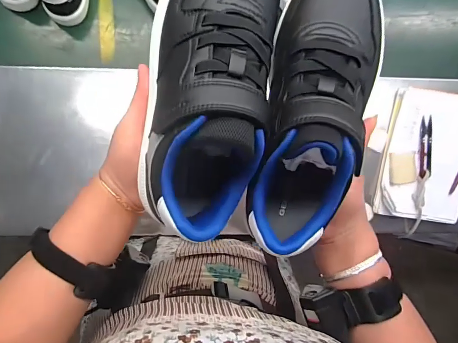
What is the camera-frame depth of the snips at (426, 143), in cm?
56.8
